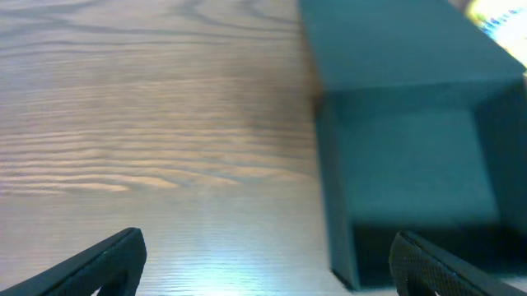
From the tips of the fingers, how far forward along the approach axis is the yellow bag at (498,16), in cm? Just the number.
27.4

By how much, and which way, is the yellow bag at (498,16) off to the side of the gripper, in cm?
right 27.0

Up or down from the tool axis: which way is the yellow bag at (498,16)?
up

